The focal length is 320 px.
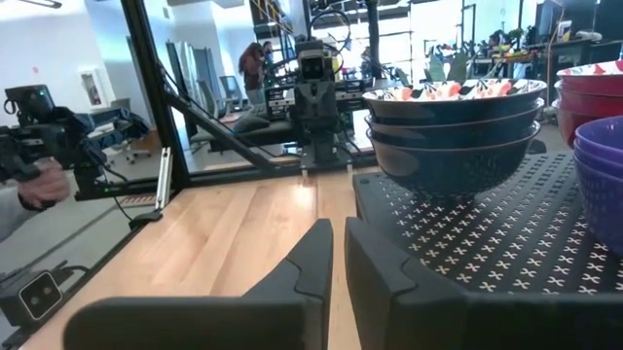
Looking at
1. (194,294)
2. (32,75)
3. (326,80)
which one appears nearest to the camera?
(194,294)

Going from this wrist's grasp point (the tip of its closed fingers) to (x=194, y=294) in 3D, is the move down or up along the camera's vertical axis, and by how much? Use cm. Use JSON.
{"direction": "down", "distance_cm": 12.8}

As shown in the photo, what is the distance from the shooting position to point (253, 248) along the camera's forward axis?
478mm

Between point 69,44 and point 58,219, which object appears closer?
point 58,219

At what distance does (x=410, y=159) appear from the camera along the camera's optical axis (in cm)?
21.7

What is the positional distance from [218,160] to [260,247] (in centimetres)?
56.6

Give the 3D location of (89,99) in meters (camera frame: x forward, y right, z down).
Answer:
(4.392, -3.065, -1.088)

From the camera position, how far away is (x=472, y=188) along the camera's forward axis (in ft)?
0.702

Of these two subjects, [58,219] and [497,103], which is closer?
[497,103]

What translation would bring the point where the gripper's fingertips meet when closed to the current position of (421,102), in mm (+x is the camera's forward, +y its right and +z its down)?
(91, 61, -66)

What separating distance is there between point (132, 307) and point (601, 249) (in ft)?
0.769

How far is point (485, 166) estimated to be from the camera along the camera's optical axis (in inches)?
8.00

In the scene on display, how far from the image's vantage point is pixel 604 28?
357.3 cm

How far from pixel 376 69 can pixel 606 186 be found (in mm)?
1223

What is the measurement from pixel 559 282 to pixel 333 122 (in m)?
0.593

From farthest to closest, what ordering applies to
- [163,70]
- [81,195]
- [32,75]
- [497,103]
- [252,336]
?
[32,75], [81,195], [163,70], [497,103], [252,336]

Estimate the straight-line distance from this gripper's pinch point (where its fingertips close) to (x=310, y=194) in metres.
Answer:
0.537

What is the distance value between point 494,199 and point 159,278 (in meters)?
0.417

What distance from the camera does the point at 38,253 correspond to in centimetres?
232.6

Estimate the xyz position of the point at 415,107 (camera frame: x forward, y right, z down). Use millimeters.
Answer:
(203, 69, -45)

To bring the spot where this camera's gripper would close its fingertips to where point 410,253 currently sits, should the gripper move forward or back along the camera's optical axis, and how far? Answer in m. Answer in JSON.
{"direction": "forward", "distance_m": 0.083}

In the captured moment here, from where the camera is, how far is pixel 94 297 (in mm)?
413

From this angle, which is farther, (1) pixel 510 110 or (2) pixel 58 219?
(2) pixel 58 219

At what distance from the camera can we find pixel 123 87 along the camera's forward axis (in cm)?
474.6

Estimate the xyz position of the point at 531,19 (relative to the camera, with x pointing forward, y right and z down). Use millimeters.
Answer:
(4009, 2850, -2014)

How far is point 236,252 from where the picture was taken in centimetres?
47.5

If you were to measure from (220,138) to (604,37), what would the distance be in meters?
4.812
